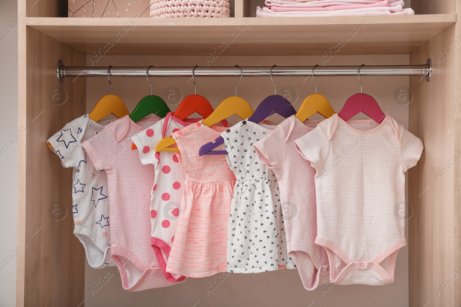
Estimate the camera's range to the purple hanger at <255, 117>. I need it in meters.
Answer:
approx. 0.958 m
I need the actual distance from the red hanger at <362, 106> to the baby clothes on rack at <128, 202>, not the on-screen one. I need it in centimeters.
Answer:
approx. 55.8 cm
